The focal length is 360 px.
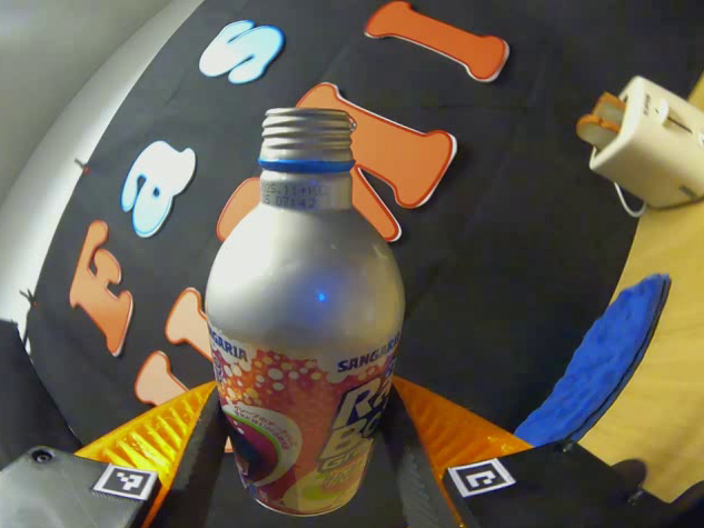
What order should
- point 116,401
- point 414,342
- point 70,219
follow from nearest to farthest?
point 414,342, point 116,401, point 70,219

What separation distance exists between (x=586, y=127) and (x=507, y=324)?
36.3cm

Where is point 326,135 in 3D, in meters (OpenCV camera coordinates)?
(-0.006, -0.040, 0.091)

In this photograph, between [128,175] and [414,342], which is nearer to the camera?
[414,342]

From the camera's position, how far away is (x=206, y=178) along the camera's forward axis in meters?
0.654

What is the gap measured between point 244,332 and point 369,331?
0.109 ft

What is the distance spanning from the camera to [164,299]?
2.077 ft

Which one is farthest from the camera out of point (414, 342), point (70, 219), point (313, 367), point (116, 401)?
point (70, 219)

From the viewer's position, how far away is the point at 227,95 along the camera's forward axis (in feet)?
2.234

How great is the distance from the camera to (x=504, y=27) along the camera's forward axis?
1.676ft

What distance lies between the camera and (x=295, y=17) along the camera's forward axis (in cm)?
65.8

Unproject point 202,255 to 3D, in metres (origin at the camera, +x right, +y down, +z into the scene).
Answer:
(-0.275, -0.015, 0.618)

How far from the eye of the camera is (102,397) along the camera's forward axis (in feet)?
2.107

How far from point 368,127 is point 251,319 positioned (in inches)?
22.20

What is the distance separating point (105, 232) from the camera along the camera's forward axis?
0.743 metres

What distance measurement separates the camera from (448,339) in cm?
50.7

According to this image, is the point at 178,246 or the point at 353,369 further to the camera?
the point at 178,246

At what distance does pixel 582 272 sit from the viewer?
19.58 inches

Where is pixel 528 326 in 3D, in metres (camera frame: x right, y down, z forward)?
(0.274, 0.113, 0.494)

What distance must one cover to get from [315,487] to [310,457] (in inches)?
1.22

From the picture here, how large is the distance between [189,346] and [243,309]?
592mm

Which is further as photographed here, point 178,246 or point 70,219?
point 70,219

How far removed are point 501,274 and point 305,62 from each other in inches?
23.77
